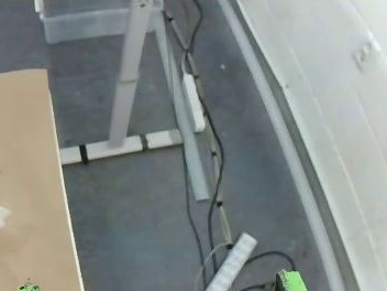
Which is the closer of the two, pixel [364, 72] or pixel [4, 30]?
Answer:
Pixel [364, 72].
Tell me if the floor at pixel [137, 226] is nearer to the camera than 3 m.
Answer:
Yes.
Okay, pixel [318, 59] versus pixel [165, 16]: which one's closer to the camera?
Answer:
Pixel [318, 59].
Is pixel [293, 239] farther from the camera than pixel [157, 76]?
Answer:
No.
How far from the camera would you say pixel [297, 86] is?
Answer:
Approximately 1.80 m.
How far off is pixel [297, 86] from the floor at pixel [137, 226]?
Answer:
Approximately 0.95 m.
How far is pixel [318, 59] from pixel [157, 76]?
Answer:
Approximately 0.76 m.
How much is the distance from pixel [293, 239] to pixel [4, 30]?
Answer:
Approximately 1.64 m.
